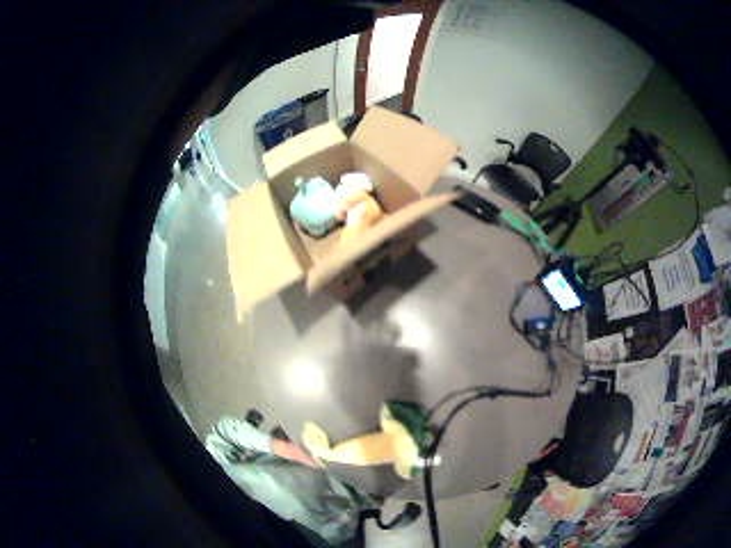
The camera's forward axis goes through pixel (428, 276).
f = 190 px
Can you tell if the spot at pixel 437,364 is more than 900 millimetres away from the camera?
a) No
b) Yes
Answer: a
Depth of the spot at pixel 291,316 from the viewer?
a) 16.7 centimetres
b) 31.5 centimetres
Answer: b
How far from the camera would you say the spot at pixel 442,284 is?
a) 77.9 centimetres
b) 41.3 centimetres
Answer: b
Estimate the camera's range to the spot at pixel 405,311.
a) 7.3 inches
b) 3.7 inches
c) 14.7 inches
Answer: c
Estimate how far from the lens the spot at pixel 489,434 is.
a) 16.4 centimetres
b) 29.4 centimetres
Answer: b
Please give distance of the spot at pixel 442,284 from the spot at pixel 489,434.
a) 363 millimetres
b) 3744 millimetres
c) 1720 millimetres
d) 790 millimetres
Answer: a
